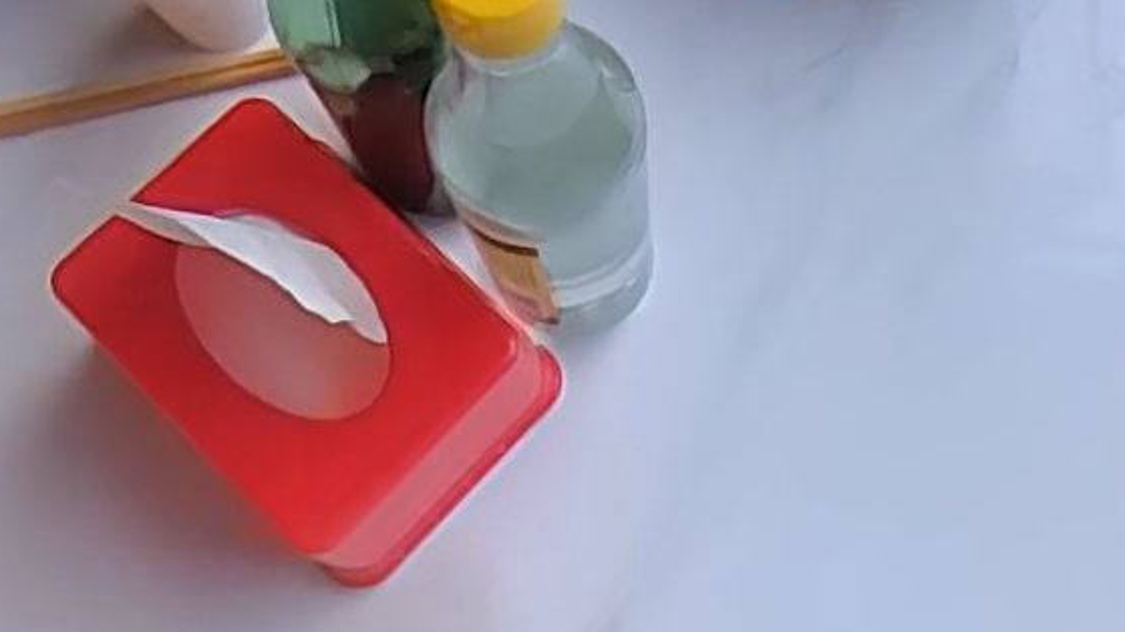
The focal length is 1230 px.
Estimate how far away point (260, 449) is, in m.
0.410
